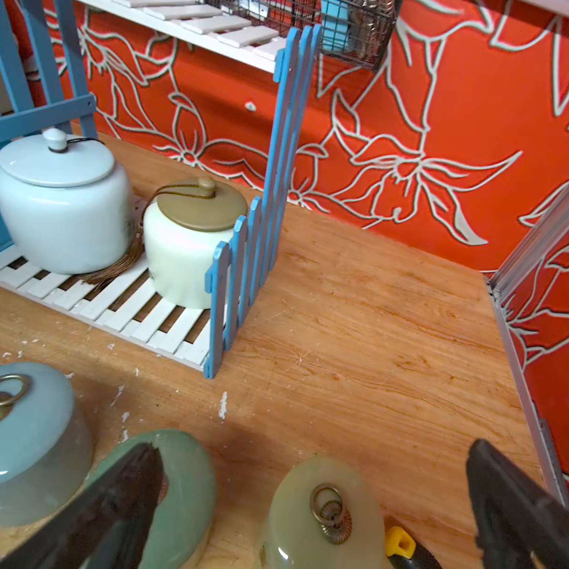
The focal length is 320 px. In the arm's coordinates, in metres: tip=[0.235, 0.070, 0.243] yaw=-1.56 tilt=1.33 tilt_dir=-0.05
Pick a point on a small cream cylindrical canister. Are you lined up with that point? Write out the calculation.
Small cream cylindrical canister: pixel (323, 508)
Spot straight below the gripper: below the picture
Error right in the picture ≈ 0.044 m
Error up in the picture ≈ 0.030 m
Picture right, in the arm's axes = (cos(yaw), sin(yaw)) = (cos(-1.56), sin(-1.56)) = (0.011, -1.000)
Picture up, in the arm's axes = (-sin(yaw), cos(yaw)) = (1.000, 0.011)
Move = error right × picture right + error up × picture up = 0.044 × (0.011, -1.000) + 0.030 × (1.000, 0.011) = (0.030, -0.044) m
Goal = tip + move = (0.235, 0.070) + (0.030, -0.044) = (0.265, 0.026) m
Length of the move = √(0.030² + (-0.044)²) = 0.053 m
Lined up (within 0.02 m)? 0.053 ≥ 0.02, so no
